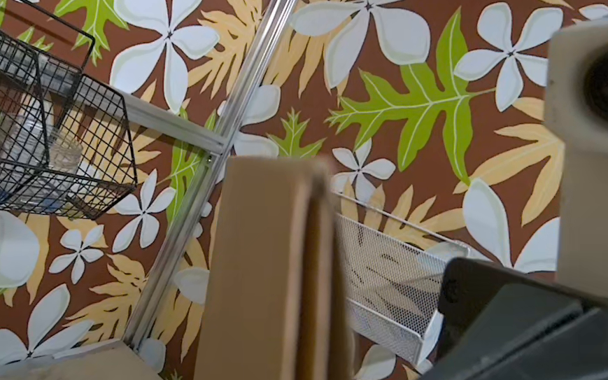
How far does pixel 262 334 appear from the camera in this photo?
93mm

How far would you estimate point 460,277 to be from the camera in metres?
0.177

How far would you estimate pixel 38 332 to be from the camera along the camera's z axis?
0.648 metres

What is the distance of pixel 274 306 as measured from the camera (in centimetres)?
9.2

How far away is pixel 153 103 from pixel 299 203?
2.034ft

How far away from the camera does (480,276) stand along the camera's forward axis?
17.2cm

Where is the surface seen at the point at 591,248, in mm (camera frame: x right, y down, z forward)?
(87, 17, 159)

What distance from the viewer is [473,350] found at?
0.386 ft

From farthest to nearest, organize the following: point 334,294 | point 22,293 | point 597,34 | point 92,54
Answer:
point 22,293
point 92,54
point 597,34
point 334,294

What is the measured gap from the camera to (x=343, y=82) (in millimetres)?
779

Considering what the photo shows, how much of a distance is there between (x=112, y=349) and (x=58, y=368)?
124mm

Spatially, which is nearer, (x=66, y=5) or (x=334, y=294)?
(x=334, y=294)

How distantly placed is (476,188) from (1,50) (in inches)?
23.66

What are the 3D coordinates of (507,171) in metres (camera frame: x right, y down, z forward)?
(0.266, -0.025, 0.672)

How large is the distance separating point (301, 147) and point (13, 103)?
0.449 meters

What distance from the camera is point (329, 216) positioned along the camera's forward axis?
0.096 metres

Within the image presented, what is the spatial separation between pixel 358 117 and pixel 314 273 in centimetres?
68.4

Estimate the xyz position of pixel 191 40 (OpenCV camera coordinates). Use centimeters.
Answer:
(-17.1, -20.8, 67.7)

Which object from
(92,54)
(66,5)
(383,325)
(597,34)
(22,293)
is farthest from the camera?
(383,325)

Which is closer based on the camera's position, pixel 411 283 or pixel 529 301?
pixel 529 301

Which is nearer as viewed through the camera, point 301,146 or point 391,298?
point 391,298

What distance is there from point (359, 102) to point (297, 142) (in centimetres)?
11.9

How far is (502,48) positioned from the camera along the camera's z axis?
27.19 inches
